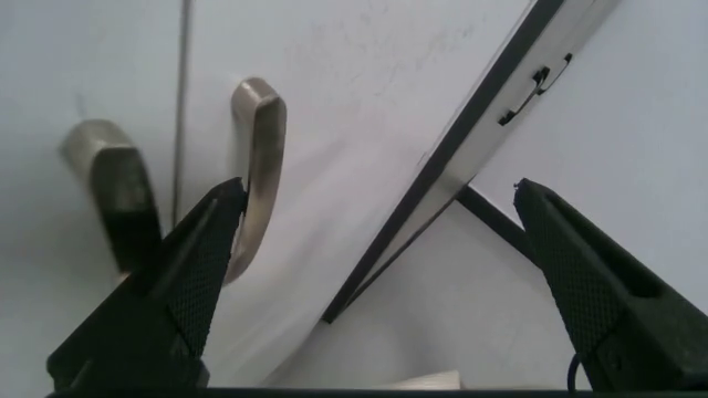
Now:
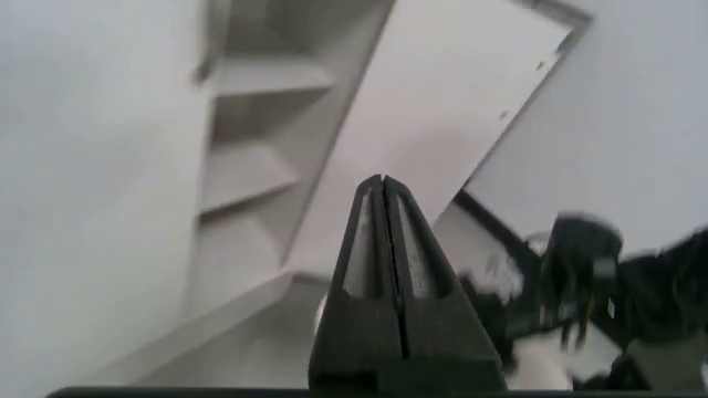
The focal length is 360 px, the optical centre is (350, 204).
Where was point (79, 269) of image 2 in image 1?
out of view
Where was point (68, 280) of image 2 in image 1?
out of view
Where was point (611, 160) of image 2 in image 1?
[636, 159]
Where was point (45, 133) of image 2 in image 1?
out of view
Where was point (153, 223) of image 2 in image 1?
out of view
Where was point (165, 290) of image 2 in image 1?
out of view
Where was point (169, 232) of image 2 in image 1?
out of view
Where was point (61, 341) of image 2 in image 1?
out of view
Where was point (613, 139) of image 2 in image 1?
[640, 135]
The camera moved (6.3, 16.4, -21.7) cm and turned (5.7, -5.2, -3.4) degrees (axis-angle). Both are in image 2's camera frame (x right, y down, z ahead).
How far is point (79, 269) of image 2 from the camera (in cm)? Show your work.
In image 1: out of view, so can't triangulate
Estimated depth: about 25.3 cm
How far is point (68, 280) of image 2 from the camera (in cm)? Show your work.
In image 1: out of view, so can't triangulate
Estimated depth: about 25.1 cm
